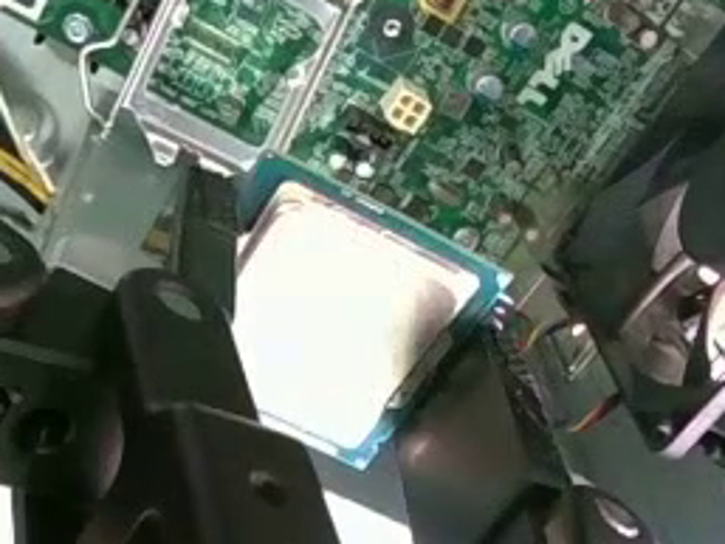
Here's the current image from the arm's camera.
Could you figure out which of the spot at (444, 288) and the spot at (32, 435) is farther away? The spot at (444, 288) lies farther out.
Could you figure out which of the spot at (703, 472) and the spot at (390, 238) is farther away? The spot at (703, 472) lies farther out.
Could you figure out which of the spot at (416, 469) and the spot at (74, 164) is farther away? The spot at (74, 164) lies farther out.
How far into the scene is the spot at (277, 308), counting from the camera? The depth is 14.7 centimeters.
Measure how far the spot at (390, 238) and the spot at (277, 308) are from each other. 1.7 centimeters or so.
